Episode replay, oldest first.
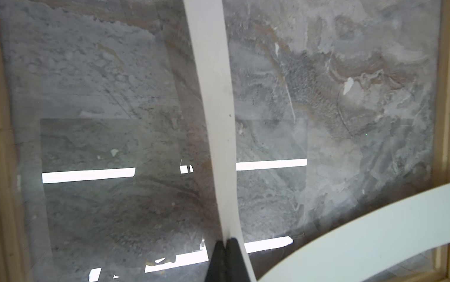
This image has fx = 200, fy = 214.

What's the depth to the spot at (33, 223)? roughly 3.9 in
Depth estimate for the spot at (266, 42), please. roughly 4.8 in
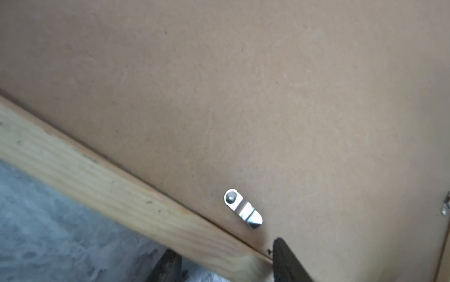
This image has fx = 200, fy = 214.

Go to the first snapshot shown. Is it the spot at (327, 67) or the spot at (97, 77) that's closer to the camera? the spot at (97, 77)
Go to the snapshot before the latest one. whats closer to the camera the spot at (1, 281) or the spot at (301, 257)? the spot at (1, 281)
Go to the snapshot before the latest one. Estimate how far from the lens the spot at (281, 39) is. roughly 4.9 in
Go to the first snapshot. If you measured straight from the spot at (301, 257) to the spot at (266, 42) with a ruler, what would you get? roughly 5.4 in
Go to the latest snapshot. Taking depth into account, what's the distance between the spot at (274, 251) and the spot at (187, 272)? roughly 1.8 in
